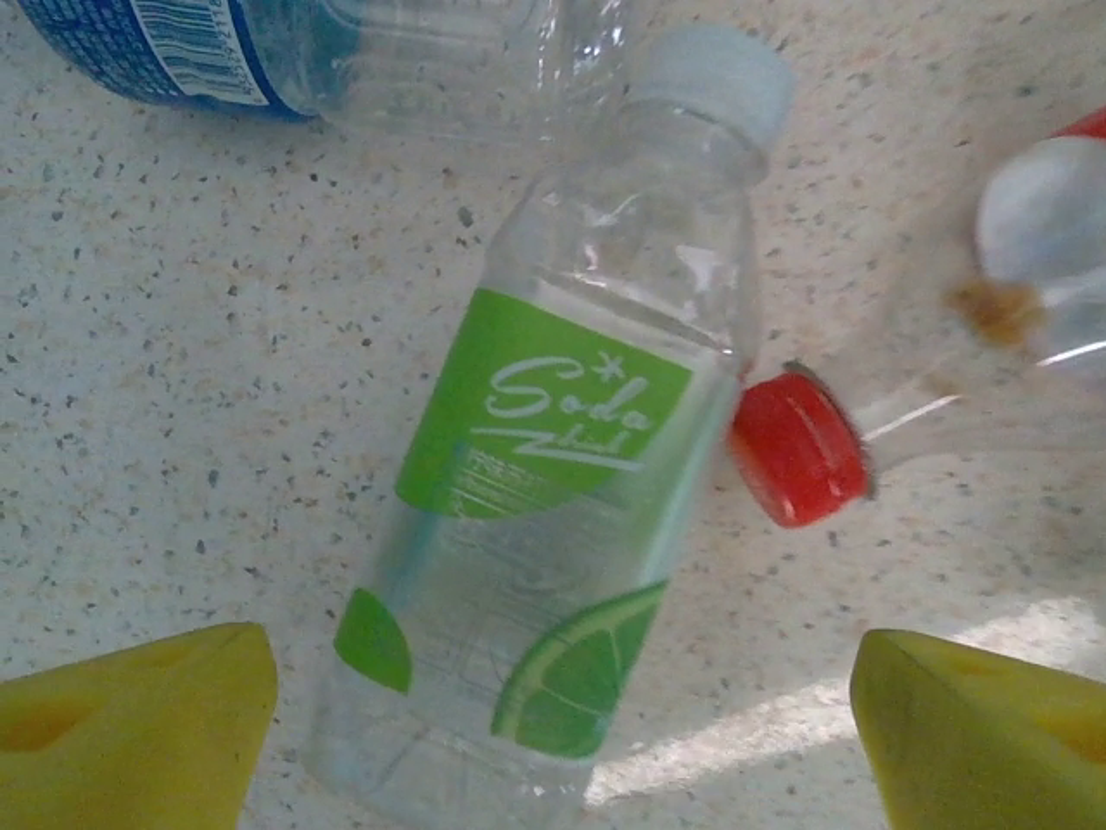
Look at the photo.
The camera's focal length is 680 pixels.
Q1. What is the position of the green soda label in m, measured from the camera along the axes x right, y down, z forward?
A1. (0.000, 0.018, 0.114)

